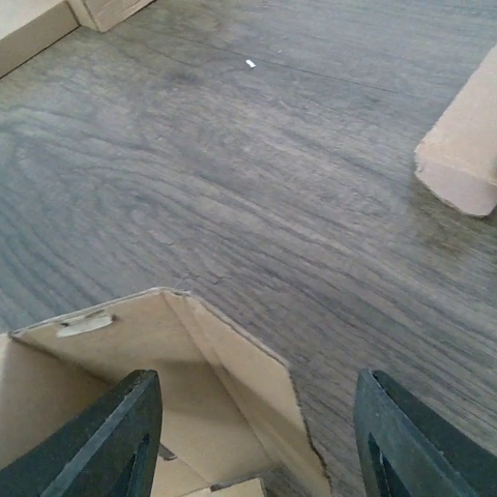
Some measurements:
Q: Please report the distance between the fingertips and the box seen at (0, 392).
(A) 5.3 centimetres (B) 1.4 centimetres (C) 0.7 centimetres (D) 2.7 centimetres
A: (A) 5.3 centimetres
